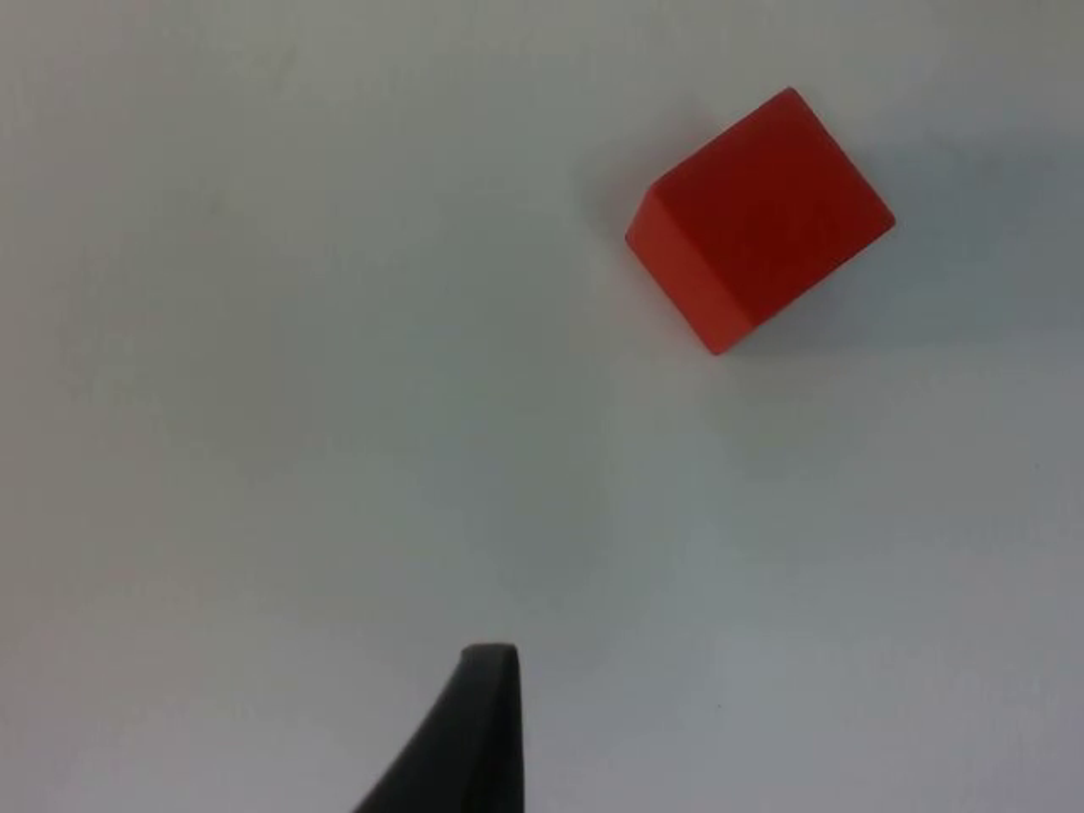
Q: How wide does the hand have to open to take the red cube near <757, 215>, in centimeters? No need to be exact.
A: 6 centimeters
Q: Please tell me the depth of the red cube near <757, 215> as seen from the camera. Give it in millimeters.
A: 283 millimeters
